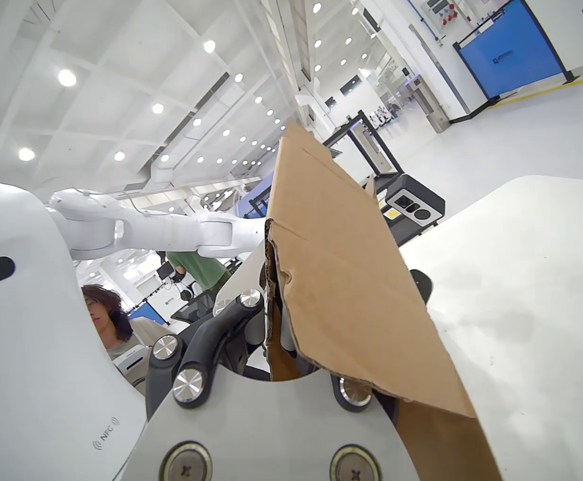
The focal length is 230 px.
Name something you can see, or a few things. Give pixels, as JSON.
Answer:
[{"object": "carton", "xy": [332, 253]}]

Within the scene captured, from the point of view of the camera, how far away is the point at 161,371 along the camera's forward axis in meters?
0.067

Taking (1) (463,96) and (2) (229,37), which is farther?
(2) (229,37)

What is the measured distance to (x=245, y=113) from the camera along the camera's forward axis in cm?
513.0

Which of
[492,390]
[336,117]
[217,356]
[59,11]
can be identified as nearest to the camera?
[217,356]

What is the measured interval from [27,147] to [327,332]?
4245mm

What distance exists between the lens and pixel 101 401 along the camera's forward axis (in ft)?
0.863

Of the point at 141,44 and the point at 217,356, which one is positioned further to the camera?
the point at 141,44

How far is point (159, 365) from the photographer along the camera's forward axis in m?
0.068

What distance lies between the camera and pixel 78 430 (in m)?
0.225

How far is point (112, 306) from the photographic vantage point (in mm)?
904

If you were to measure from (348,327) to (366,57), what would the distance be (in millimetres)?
6353

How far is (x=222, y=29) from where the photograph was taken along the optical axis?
125.49 inches

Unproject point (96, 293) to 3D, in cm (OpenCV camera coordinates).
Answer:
(-80.5, 21.9, 86.6)

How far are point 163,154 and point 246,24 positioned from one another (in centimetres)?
280.4

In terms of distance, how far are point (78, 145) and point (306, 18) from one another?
4.135 meters

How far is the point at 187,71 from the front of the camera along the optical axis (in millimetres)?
3337

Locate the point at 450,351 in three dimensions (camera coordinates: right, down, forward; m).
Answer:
(0.230, 0.165, 0.333)
